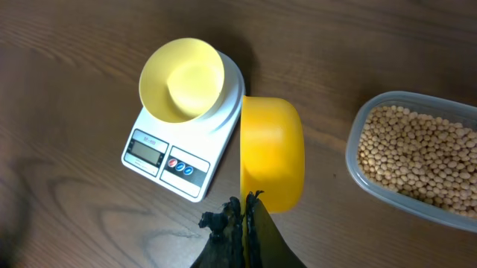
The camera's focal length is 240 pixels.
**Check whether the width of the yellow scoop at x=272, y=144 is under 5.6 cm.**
yes

